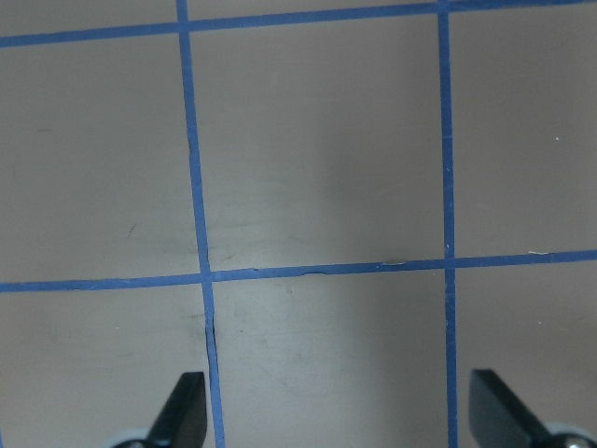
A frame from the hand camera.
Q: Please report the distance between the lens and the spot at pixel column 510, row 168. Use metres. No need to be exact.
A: It's roughly 0.41 m from the lens.
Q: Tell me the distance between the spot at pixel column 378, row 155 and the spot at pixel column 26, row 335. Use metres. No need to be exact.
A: Looks like 0.40 m.
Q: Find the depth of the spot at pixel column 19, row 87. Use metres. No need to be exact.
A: It's 0.41 m away.
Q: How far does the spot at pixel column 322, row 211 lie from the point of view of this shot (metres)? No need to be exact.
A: 0.42 m from the camera.
